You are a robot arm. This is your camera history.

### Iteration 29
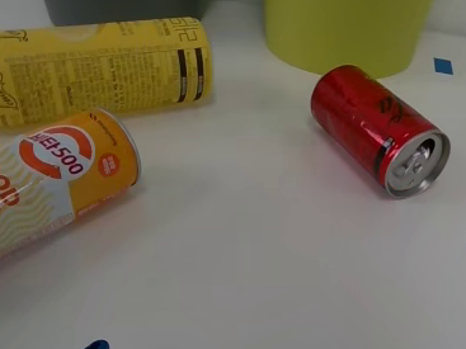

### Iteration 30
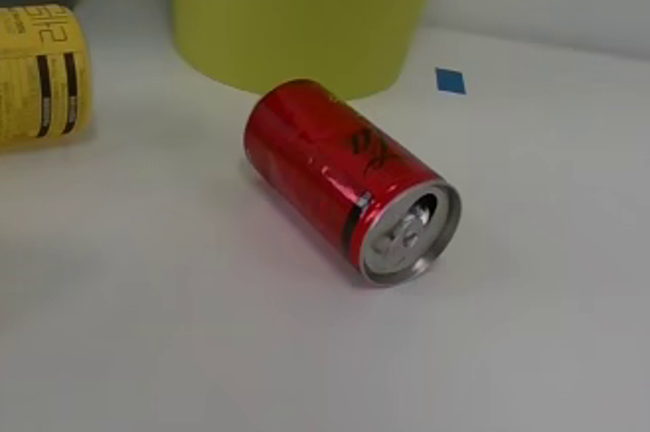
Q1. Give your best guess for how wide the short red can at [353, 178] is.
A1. Approximately 0.051 m

